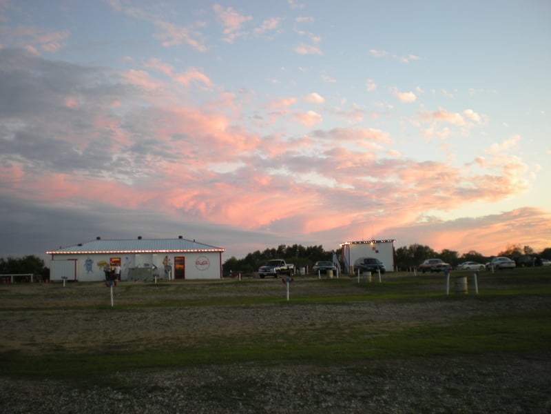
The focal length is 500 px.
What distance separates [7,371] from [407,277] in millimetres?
35287

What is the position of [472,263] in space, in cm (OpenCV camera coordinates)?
(2869, 829, 7269)

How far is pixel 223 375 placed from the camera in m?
8.97

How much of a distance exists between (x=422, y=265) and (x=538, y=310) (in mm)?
33270

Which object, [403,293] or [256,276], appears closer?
[403,293]

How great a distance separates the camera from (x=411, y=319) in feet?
54.5

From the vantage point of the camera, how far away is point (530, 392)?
8289 millimetres

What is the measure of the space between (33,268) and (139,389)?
73.1 meters

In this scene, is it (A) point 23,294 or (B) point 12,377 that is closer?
(B) point 12,377

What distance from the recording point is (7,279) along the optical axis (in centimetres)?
5244

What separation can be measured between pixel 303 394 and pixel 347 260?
46215mm

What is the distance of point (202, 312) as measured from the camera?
724 inches

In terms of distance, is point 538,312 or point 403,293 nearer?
point 538,312

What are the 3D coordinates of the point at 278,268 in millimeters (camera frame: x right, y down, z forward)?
(302, 5942, 48562)

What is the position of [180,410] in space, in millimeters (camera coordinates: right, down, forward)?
(-1377, 2959, 7242)

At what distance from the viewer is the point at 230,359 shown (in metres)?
10.4

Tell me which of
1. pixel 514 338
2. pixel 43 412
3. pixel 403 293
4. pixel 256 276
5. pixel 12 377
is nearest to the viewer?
pixel 43 412

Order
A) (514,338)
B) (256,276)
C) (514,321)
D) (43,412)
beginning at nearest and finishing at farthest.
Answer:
1. (43,412)
2. (514,338)
3. (514,321)
4. (256,276)

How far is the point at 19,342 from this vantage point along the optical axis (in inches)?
507

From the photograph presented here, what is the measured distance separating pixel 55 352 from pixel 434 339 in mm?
9266

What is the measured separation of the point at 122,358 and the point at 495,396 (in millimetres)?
7310

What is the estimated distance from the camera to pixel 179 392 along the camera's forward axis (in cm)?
798

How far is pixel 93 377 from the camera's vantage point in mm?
8938
